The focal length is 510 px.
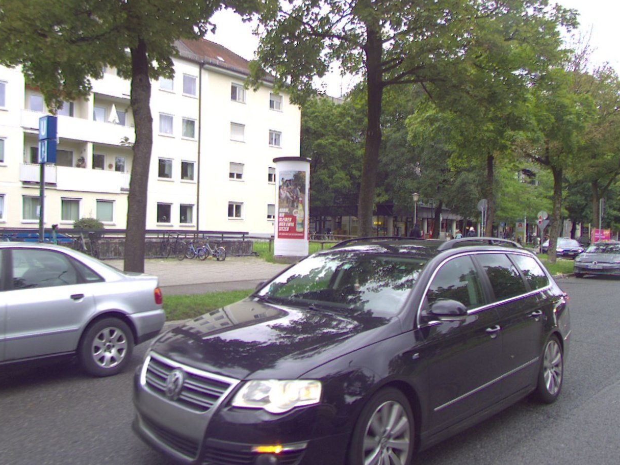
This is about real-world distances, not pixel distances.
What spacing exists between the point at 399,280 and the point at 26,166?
87.9 ft

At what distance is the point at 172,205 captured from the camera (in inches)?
1325

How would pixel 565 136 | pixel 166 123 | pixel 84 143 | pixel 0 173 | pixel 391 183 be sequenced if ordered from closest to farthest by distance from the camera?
pixel 565 136 < pixel 0 173 < pixel 84 143 < pixel 166 123 < pixel 391 183

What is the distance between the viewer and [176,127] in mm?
33647

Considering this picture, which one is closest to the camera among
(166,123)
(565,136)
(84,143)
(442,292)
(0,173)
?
(442,292)

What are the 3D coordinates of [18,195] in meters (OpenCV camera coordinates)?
(-15.90, -1.94, 25.64)

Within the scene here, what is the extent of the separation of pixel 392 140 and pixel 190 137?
1966 centimetres

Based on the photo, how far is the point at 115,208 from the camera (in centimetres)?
3029

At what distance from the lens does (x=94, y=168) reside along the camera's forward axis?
28.9 m

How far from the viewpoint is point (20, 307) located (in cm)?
447

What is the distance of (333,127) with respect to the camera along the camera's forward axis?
157 ft

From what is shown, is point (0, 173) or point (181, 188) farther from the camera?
point (181, 188)

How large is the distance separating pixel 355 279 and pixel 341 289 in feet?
0.57

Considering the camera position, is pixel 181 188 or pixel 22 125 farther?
pixel 181 188

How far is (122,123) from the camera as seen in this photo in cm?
3220

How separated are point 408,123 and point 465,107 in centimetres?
628

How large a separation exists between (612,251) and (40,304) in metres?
22.6

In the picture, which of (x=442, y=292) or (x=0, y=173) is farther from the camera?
(x=0, y=173)

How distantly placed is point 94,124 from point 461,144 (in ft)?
67.9

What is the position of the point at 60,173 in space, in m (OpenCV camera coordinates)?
(-14.29, -3.26, 27.34)

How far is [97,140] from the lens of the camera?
95.4ft

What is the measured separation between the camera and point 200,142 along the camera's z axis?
35123mm

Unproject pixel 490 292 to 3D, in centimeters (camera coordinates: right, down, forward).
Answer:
(139, 46, 425)
